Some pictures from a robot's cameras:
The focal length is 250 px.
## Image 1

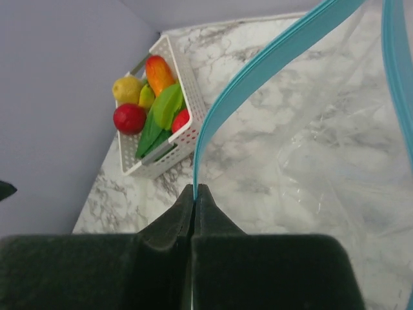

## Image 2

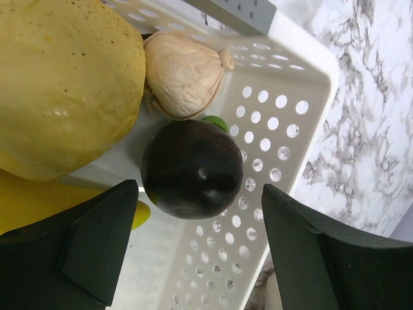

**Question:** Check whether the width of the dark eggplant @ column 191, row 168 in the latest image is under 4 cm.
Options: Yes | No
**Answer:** No

